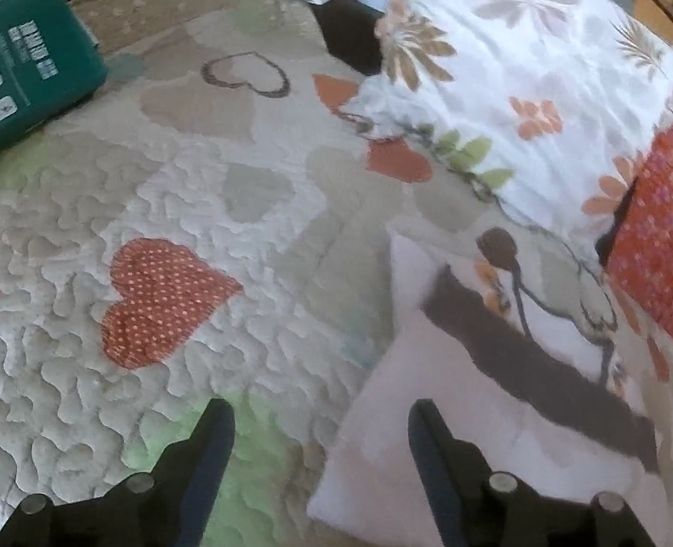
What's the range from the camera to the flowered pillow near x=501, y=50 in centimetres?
Close to 40.7 cm.
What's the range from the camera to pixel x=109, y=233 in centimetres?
Close to 22.2 cm.
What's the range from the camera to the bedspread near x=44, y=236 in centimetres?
Close to 19.6 cm.
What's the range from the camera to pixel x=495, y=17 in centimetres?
Close to 39.4 cm.
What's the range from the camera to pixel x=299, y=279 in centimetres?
Close to 27.6 cm.
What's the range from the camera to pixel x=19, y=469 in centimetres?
Close to 12.5 cm.
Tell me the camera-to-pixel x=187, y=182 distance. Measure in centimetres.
About 27.8 cm from the camera.
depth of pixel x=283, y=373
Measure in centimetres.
That's 22.7 cm.
